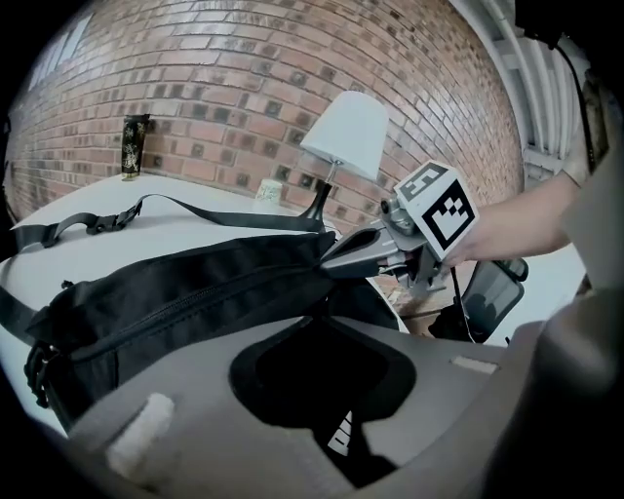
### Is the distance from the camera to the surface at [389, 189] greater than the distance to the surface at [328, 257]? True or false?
true

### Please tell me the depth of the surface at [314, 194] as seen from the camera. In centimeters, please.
Somewhere near 50.7 centimetres.

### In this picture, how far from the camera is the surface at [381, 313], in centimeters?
Maybe 17.1 centimetres.

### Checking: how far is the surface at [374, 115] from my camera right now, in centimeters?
25.2 centimetres, roughly.

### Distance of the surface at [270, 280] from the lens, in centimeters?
13.0 centimetres, roughly.

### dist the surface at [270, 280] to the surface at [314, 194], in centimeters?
Around 43.6 centimetres, point to point.

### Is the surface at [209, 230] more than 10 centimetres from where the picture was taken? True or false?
true

